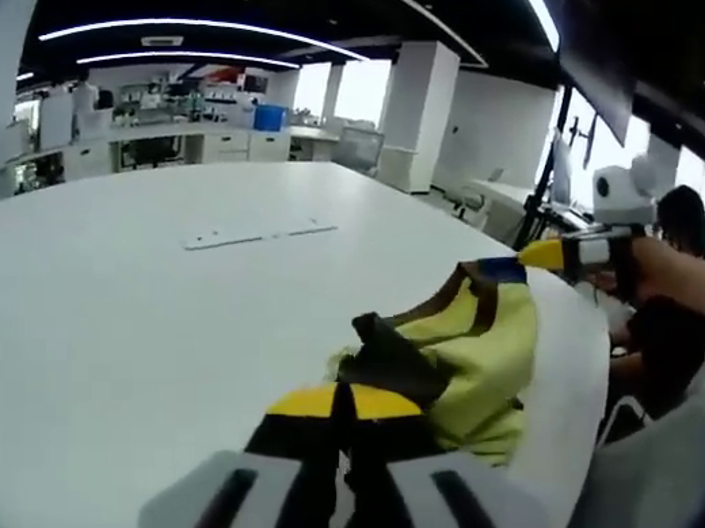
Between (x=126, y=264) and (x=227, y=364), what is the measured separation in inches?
9.68

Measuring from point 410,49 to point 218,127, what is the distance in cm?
337.3

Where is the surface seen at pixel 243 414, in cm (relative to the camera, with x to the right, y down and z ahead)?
(-8.9, 12.5, 19.9)

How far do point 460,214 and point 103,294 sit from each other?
3339 mm

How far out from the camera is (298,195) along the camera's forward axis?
0.714 meters

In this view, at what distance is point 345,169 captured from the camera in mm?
1149

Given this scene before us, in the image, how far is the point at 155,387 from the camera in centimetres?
19.0

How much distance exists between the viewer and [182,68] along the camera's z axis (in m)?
4.447

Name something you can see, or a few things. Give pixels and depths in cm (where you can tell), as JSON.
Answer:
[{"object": "white table", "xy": [98, 326], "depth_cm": 21.8}, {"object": "white pillar", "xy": [416, 111], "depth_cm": 382.9}, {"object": "garment", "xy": [477, 349]}]

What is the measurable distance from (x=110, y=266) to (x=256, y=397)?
0.310 m

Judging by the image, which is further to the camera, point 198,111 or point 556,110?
point 198,111

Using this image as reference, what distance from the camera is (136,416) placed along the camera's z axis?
0.160 m

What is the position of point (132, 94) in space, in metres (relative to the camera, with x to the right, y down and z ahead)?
(-4.327, -3.428, 3.618)

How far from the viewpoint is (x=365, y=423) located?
8.4cm

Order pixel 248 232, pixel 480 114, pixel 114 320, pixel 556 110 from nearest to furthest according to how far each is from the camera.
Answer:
1. pixel 114 320
2. pixel 248 232
3. pixel 556 110
4. pixel 480 114

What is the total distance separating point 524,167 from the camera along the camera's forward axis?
395.9cm

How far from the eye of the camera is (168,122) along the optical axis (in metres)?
2.506

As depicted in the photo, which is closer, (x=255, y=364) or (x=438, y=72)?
(x=255, y=364)
